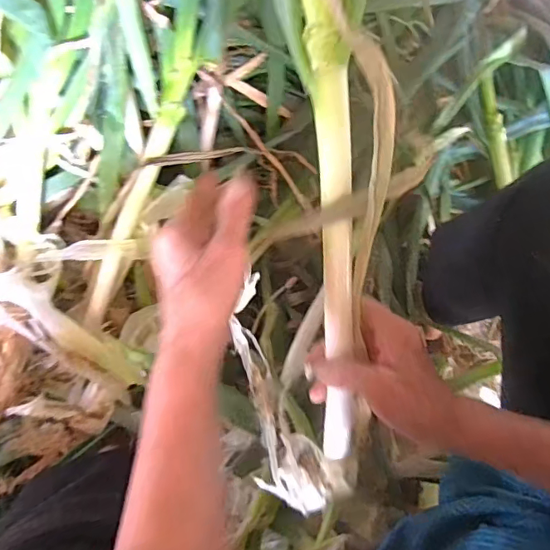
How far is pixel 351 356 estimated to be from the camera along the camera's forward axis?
387 millimetres

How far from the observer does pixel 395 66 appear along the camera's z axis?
33.49 inches

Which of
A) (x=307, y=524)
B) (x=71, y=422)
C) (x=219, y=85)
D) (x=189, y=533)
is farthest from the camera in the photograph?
(x=219, y=85)

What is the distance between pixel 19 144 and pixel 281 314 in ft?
1.29

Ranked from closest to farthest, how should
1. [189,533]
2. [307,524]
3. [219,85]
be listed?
[189,533] < [307,524] < [219,85]

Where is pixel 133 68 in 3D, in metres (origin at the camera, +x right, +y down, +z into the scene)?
(-0.178, -0.263, 0.615)

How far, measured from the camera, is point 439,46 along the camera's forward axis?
33.03 inches

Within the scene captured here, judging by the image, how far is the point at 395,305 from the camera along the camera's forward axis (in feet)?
2.17

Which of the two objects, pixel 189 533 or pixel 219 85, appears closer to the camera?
pixel 189 533

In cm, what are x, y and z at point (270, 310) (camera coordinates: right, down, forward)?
(-0.4, 4.6, 67.2)

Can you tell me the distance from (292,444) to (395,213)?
0.43 m

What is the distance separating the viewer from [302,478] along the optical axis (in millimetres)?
405

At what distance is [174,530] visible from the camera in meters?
0.28

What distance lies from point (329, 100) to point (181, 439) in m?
0.25

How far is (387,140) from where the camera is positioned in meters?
0.34

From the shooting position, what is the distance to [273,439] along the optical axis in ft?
1.47

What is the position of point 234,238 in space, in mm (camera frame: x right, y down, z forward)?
(-26, -25, 330)

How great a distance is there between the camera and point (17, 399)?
72.6 centimetres

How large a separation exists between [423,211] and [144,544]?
0.61m

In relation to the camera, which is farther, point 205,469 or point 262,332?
point 262,332

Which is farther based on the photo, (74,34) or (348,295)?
(74,34)

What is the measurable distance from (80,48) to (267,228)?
333mm

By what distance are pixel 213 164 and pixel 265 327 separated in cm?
28.6
